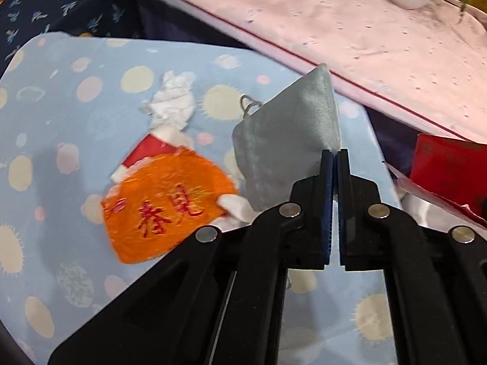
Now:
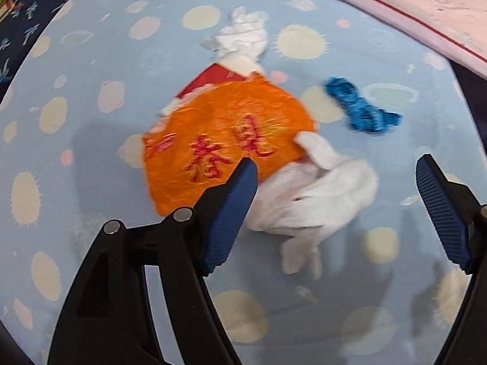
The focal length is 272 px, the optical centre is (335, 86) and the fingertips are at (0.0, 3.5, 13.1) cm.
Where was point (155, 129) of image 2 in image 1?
[109, 195]
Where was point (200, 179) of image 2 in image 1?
[149, 235]
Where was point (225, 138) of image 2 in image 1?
[164, 203]
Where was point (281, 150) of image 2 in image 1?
[208, 210]
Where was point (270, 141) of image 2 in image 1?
[198, 204]
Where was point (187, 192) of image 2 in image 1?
[141, 245]
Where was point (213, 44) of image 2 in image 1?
[148, 110]
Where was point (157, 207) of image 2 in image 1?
[120, 257]
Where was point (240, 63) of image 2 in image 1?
[170, 135]
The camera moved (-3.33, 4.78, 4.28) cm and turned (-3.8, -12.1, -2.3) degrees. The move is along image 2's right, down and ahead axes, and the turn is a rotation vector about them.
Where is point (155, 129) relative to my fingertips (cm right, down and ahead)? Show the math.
Match in image 1: (109, 195)
Lens distortion: too large to triangulate
Depth by eye ~ 17.7 cm
Right of the camera ~ -14.1 cm
Down from the camera ~ 3.4 cm
Offset = (right, down, depth) - fingertips = (-14.1, 3.4, 17.7) - (0.0, 3.5, 13.1) = (-14.1, -0.1, 4.6) cm
Between the fingers? no
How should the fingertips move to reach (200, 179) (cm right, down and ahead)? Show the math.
Match in image 1: (149, 235)
Lens distortion: too large to triangulate
Depth by eye ~ 16.8 cm
Right of the camera ~ -9.6 cm
Down from the camera ~ 6.7 cm
Offset = (right, down, depth) - fingertips = (-9.6, 6.7, 16.8) - (0.0, 3.5, 13.1) = (-9.6, 3.2, 3.7) cm
Between the fingers? no
